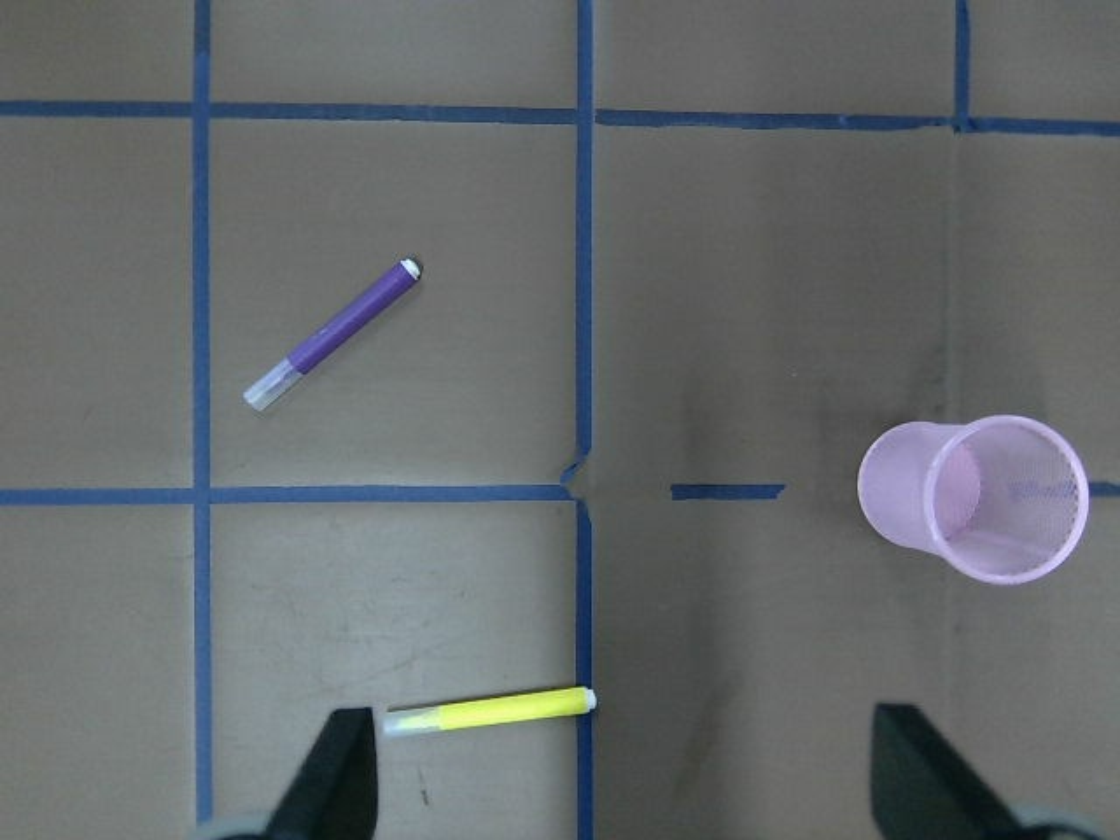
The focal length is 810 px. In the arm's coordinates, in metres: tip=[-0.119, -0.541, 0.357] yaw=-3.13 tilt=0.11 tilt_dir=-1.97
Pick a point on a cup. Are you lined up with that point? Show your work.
Cup: pixel (986, 494)
Where the gripper would land: (560, 510)
Gap right in the picture: about 0.272 m
Gap up in the picture: about 0.007 m
Picture right, in the arm's axes = (cos(yaw), sin(yaw)) = (cos(-3.13), sin(-3.13)) = (-1.000, -0.012)
Picture up, in the arm's axes = (-sin(yaw), cos(yaw)) = (0.012, -1.000)
Move = gap right * picture right + gap up * picture up = 0.272 * (-1.000, -0.012) + 0.007 * (0.012, -1.000) = (-0.272, -0.010) m
Target = tip + move = (-0.119, -0.541) + (-0.272, -0.010) = (-0.391, -0.551) m
Distance to move = sqrt((-0.272)^2 + (-0.010)^2) = 0.272 m
Lined up (within 0.02 m)? 0.272 >= 0.02, so no
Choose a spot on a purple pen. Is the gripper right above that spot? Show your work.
Purple pen: pixel (403, 275)
Where the gripper would land: (560, 510)
Gap right in the picture: about -0.096 m
Gap up in the picture: about 0.149 m
Picture right, in the arm's axes = (cos(yaw), sin(yaw)) = (cos(-3.13), sin(-3.13)) = (-1.000, -0.012)
Picture up, in the arm's axes = (-sin(yaw), cos(yaw)) = (0.012, -1.000)
Move = gap right * picture right + gap up * picture up = -0.096 * (-1.000, -0.012) + 0.149 * (0.012, -1.000) = (0.098, -0.148) m
Target = tip + move = (-0.119, -0.541) + (0.098, -0.148) = (-0.021, -0.689) m
Distance to move = sqrt(0.098^2 + (-0.148)^2) = 0.178 m
Lined up (within 0.02 m)? 0.178 >= 0.02, so no
